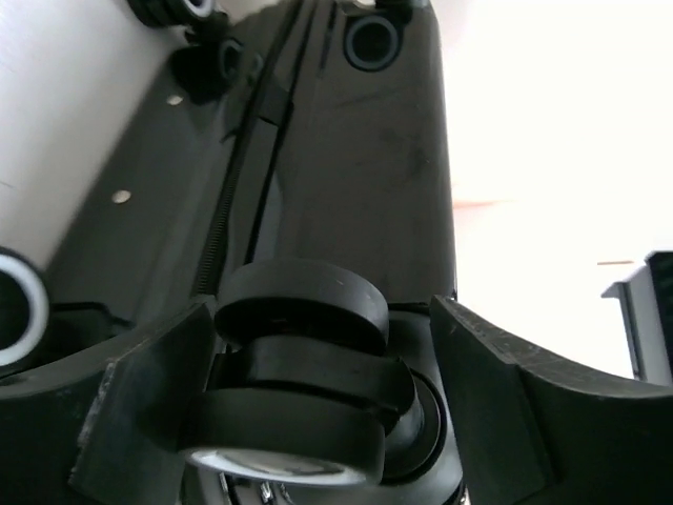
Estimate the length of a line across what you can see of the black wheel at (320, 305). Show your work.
Real size ≈ 5.4 cm
Opposite edges: (219, 297), (387, 311)
Size in pixels = √((387 − 219)² + (311 − 297)²) = 169 px
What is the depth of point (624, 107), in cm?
65.0
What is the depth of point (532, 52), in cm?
53.9
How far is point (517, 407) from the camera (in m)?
0.08
